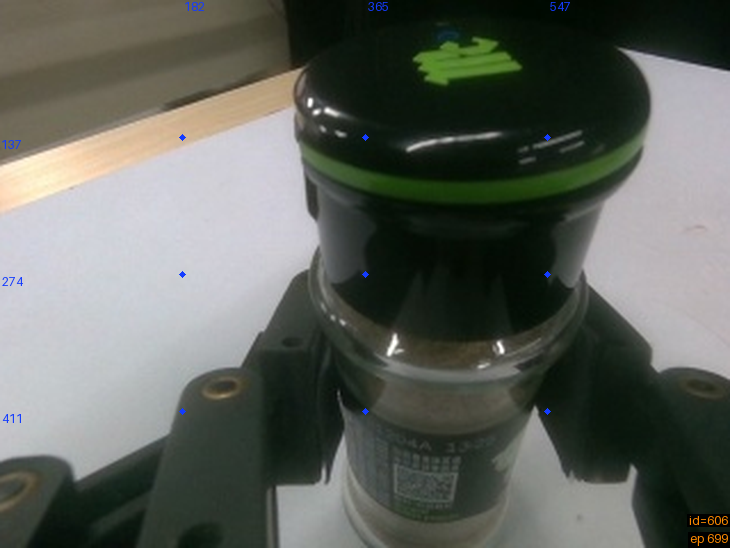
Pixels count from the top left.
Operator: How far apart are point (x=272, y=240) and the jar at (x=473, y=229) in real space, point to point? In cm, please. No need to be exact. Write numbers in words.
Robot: Eighteen centimetres
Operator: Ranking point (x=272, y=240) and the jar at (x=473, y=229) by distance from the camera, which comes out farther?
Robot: Point (x=272, y=240)
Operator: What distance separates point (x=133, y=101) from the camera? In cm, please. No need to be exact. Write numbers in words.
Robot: One hundred thirty-four centimetres
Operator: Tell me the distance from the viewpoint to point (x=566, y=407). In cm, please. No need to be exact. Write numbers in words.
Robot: Seven centimetres
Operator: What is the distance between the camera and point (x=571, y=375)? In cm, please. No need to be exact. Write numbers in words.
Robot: Seven centimetres
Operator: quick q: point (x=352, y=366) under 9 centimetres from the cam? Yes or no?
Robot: Yes
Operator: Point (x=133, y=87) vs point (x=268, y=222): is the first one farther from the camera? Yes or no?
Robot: Yes
